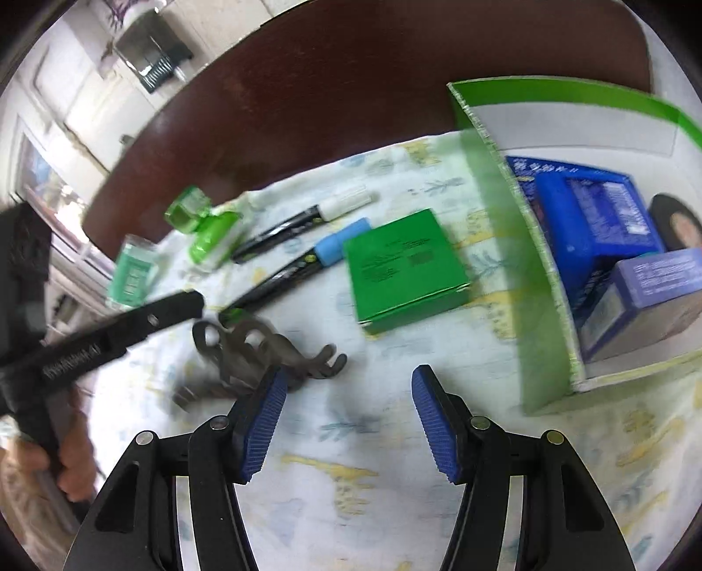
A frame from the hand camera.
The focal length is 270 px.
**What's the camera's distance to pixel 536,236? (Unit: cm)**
5.8

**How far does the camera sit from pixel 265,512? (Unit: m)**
0.111

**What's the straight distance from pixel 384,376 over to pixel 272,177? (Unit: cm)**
21.6

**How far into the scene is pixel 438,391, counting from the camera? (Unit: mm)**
93

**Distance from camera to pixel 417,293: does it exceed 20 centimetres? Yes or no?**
no

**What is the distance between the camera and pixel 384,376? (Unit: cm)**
13.0

